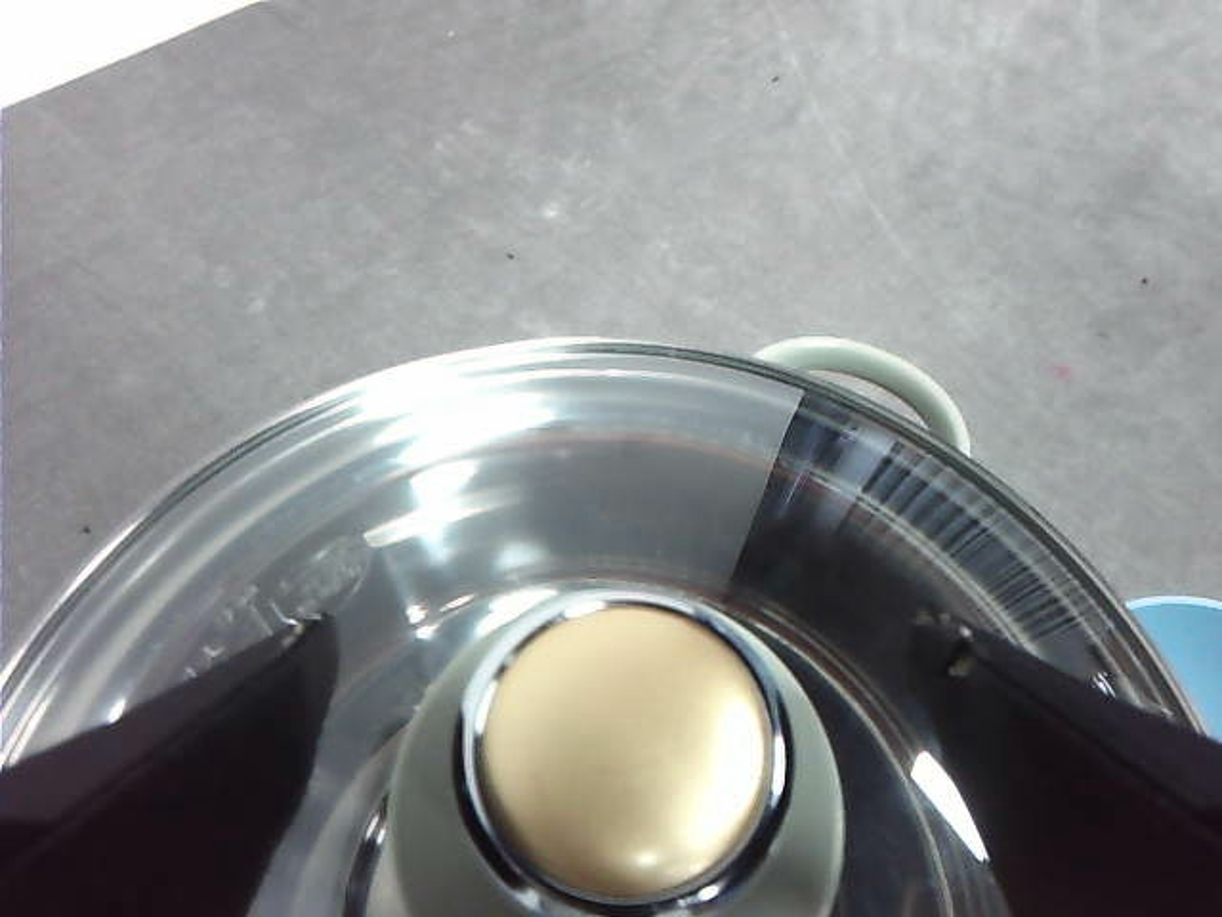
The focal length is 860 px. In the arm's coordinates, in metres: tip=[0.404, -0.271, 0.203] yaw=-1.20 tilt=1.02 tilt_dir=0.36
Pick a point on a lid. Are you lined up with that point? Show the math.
Lid: at (443, 505)
Spot straight below the gripper: (624, 635)
Gap right in the picture ≈ -0.046 m
Gap up in the picture ≈ 0.065 m
Picture right, in the arm's axes = (cos(yaw), sin(yaw)) = (cos(-1.20), sin(-1.20)) = (0.362, -0.932)
Picture up, in the arm's axes = (-sin(yaw), cos(yaw)) = (0.932, 0.362)
Move = gap right * picture right + gap up * picture up = -0.046 * (0.362, -0.932) + 0.065 * (0.932, 0.362) = (0.044, 0.066) m
Goal = tip + move = (0.404, -0.271) + (0.044, 0.066) = (0.448, -0.205) m
Distance to move = sqrt(0.044^2 + 0.066^2) = 0.079 m
Lined up (within 0.02 m)? 0.079 >= 0.02, so no
